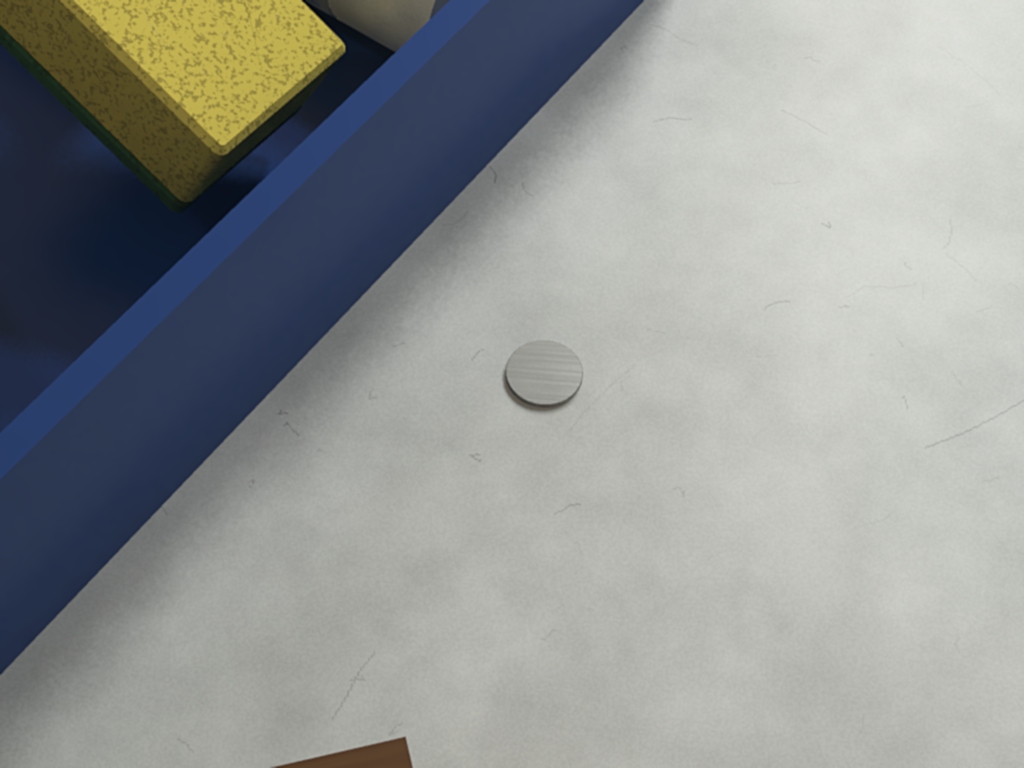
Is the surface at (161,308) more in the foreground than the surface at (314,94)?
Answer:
yes
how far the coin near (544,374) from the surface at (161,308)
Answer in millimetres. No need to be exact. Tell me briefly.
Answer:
Around 128 mm, point to point.
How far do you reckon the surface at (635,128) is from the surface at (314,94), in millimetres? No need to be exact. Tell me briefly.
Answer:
approx 107 mm
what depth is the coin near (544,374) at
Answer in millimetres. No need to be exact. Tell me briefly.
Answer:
It's 531 mm away.
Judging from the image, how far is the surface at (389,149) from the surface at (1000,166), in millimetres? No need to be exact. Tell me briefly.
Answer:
Looks like 208 mm.
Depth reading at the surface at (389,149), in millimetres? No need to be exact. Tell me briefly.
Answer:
Depth: 509 mm.
